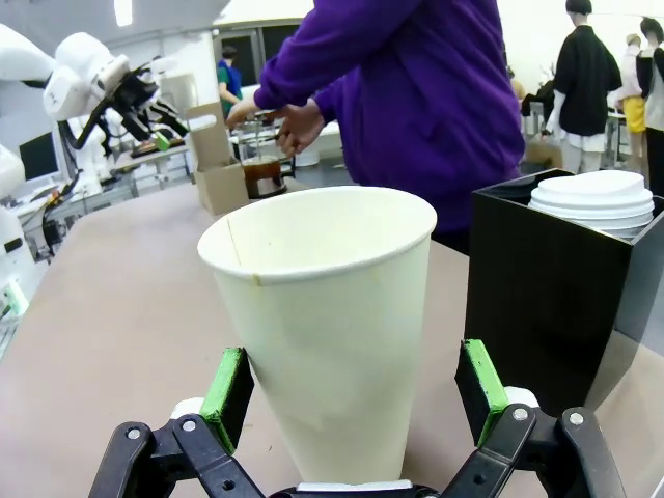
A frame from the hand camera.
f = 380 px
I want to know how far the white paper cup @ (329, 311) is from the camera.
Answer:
3.9 in
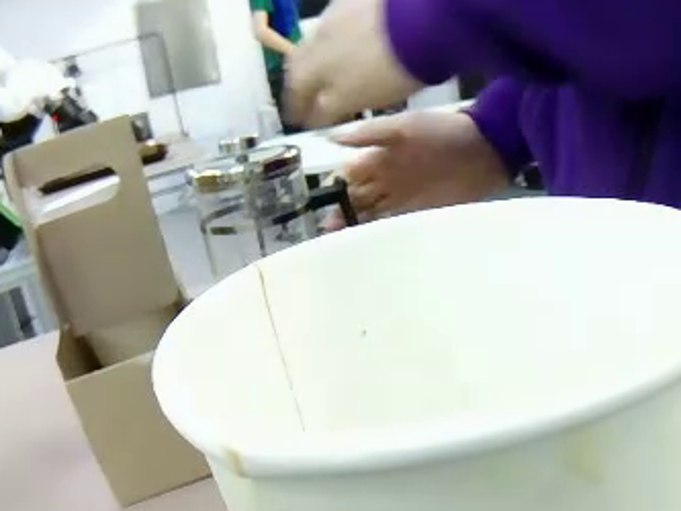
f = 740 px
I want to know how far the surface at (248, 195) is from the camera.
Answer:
18.2 in
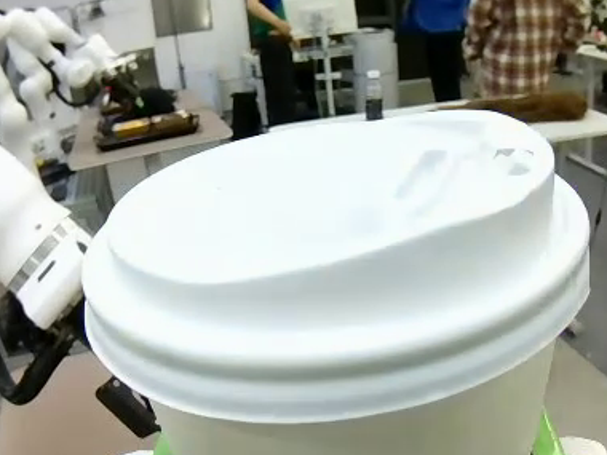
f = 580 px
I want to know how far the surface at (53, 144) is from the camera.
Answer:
105.4 in
